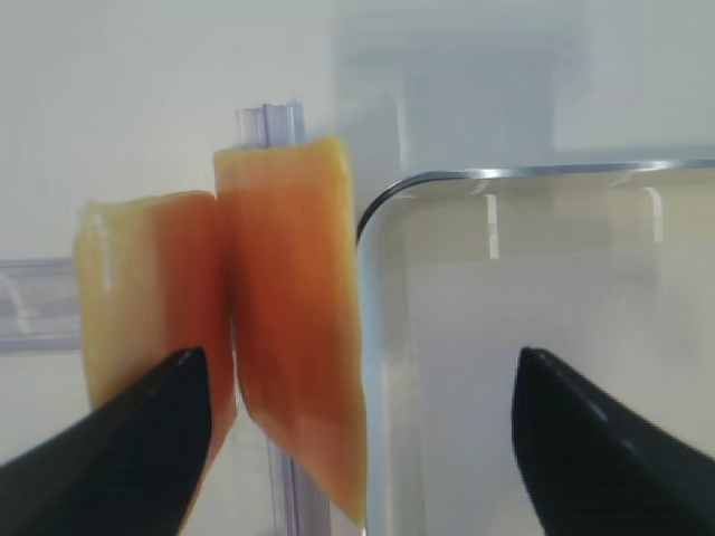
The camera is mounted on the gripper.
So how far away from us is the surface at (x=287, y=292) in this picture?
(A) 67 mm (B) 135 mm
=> (B) 135 mm
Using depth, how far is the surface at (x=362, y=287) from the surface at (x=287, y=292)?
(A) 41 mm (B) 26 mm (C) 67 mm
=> (C) 67 mm
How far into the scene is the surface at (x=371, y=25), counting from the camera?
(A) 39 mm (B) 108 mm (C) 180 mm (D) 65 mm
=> (C) 180 mm
